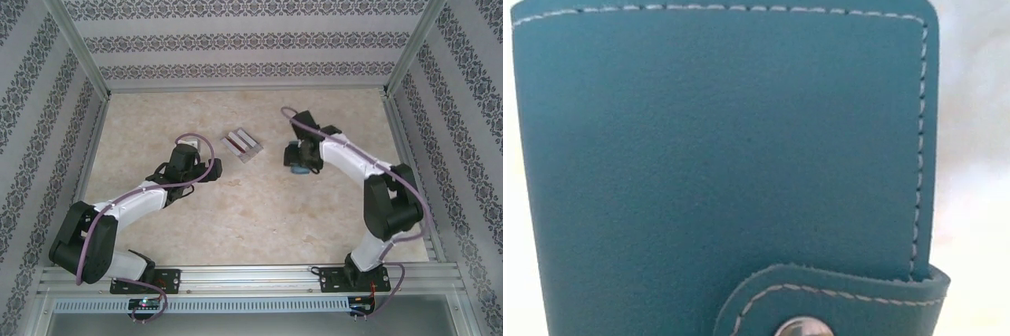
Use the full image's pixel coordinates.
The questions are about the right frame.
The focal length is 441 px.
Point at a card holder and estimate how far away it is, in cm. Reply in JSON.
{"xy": [728, 180], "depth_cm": 6.1}
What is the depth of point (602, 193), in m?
0.062
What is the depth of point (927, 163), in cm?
6.4
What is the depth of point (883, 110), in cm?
6.1
